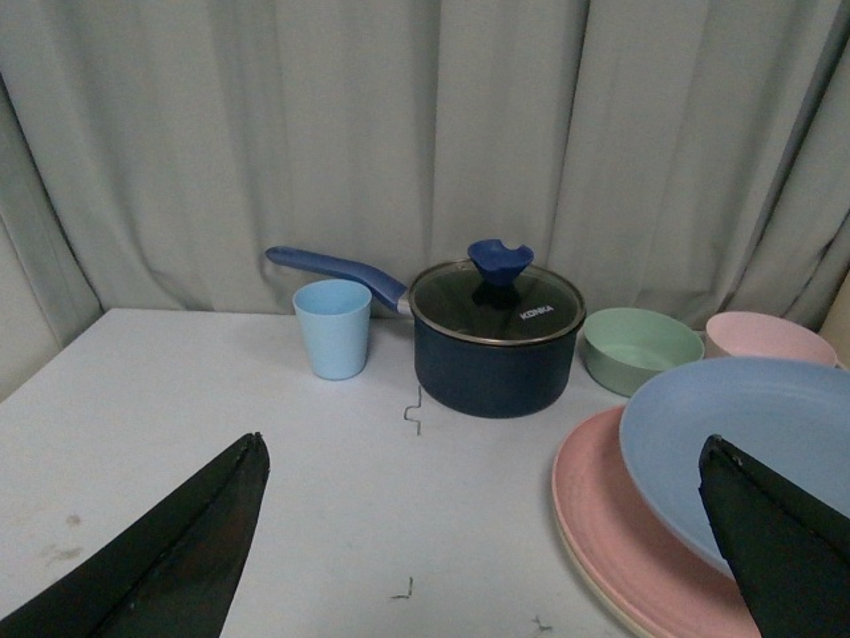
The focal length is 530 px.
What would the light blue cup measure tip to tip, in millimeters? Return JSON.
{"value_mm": 103}
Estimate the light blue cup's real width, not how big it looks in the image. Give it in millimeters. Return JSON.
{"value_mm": 63}
